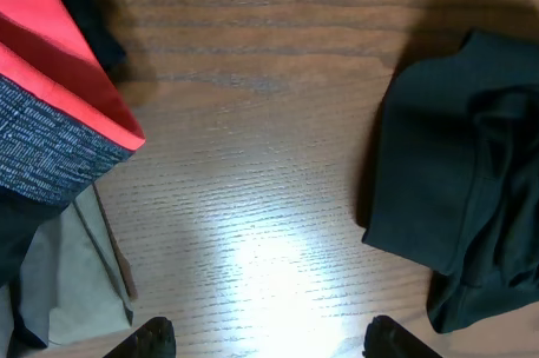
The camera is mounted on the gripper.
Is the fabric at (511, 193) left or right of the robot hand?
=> Right, no doubt.
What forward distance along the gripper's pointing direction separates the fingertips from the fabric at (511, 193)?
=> 14.4 cm along the approach axis.
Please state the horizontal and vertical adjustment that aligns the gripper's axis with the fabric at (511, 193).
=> Go 15.0 cm right and 2.8 cm down.
